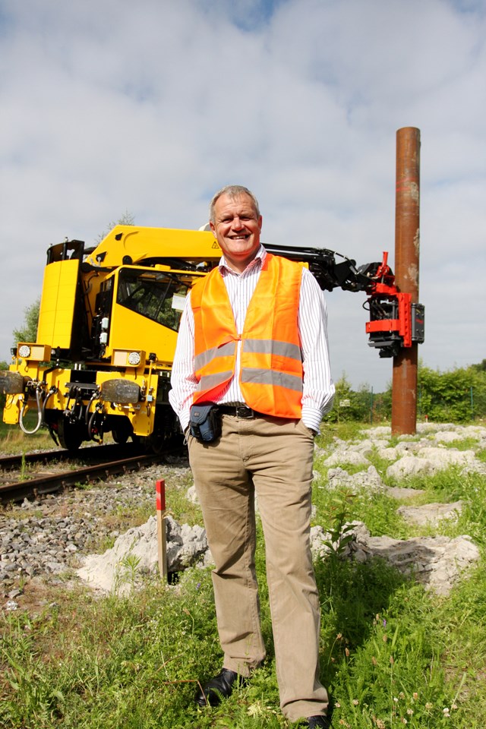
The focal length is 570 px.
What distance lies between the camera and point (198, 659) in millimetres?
2789

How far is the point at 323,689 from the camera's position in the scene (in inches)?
91.7

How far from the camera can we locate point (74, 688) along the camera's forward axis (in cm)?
255

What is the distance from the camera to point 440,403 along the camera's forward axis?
82.7 ft

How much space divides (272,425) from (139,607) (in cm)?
158

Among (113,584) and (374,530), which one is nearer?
(113,584)

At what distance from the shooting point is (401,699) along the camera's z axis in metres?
2.36

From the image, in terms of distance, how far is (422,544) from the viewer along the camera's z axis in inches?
168

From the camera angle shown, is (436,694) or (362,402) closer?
(436,694)

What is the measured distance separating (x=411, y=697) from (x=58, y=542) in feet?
11.3

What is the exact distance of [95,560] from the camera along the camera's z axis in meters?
4.32

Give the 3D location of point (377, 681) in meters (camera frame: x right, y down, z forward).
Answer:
(0.59, 1.40, 2.52)

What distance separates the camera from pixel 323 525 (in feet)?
15.5

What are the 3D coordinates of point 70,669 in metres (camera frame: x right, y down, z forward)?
(-0.79, 1.40, 2.62)

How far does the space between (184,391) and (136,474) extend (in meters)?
6.03

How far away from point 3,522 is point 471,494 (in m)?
4.49

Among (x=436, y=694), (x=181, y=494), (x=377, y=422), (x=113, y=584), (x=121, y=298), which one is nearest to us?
(x=436, y=694)

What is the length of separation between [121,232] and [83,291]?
4.00ft

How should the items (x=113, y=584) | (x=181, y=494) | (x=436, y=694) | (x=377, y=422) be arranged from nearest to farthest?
(x=436, y=694), (x=113, y=584), (x=181, y=494), (x=377, y=422)

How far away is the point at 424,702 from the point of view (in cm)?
239

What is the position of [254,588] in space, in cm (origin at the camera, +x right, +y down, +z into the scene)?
(5, 104, 267)

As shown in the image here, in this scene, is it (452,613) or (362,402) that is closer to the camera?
(452,613)

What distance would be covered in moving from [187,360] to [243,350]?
434 millimetres
